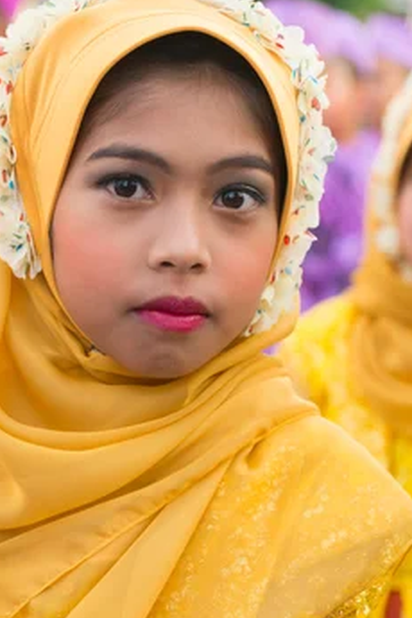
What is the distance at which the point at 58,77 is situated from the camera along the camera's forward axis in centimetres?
168

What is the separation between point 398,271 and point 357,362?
233 mm

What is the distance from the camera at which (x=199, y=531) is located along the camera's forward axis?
1665mm

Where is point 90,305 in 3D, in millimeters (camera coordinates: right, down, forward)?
(-132, -4, 1609)

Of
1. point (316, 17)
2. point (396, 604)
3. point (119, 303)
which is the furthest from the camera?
point (316, 17)

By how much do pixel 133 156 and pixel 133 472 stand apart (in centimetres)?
36

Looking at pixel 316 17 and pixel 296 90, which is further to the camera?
pixel 316 17

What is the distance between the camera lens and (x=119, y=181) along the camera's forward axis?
160 centimetres

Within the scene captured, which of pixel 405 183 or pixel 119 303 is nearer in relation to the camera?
pixel 119 303

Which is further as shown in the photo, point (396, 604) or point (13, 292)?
point (396, 604)

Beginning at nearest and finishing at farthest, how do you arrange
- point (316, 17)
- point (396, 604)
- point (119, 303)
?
point (119, 303)
point (396, 604)
point (316, 17)

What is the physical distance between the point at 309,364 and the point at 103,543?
136cm

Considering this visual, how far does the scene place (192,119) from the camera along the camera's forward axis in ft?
5.19

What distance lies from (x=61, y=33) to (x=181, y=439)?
0.52 m

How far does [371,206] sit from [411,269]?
0.22 meters

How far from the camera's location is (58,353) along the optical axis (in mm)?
1715

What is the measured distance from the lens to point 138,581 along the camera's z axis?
160 centimetres

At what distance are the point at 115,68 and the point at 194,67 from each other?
0.09 metres

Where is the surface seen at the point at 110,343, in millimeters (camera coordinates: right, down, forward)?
(-111, 39, 1625)

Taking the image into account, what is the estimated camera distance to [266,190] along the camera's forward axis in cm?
165

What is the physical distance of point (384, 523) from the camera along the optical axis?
163 cm

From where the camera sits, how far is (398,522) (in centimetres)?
163

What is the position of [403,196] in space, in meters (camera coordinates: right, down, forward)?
(0.41, -0.23, 2.90)
